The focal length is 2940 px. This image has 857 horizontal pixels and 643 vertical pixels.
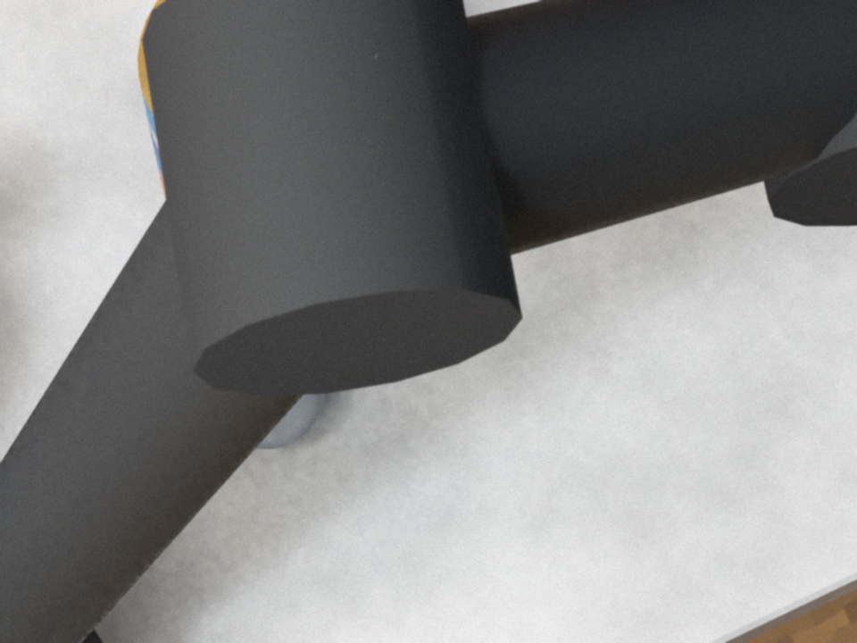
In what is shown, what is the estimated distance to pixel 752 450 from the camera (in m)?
1.018

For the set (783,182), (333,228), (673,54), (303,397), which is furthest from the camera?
(303,397)

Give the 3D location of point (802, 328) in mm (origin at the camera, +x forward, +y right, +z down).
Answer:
(1031, 131, 2)

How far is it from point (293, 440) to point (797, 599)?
7.09 inches

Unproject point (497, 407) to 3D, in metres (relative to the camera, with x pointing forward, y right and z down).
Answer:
(1.021, 0.024, 0.030)

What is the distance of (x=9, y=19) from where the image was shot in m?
1.059

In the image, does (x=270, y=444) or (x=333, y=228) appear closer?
(x=333, y=228)

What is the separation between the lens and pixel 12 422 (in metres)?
1.016

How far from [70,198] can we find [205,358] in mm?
535

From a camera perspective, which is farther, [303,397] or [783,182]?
[303,397]

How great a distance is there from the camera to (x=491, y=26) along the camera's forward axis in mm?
545

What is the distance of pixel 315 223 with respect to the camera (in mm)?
498

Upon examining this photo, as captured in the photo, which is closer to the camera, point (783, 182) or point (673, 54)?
point (673, 54)

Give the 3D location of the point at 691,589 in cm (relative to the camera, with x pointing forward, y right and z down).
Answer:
(100.4, 9.0, 9.1)

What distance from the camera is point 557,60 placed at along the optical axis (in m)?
0.542

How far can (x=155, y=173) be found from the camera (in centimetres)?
104.3

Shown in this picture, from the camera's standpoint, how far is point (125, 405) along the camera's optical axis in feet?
1.989

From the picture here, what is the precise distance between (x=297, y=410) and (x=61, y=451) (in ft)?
1.093

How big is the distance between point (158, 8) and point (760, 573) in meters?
0.526

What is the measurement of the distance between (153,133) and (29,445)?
298 mm

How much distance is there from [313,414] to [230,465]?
360 mm

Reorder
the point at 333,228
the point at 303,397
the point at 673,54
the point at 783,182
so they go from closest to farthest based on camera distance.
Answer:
the point at 333,228 → the point at 673,54 → the point at 783,182 → the point at 303,397

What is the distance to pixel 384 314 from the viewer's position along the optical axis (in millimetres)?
507
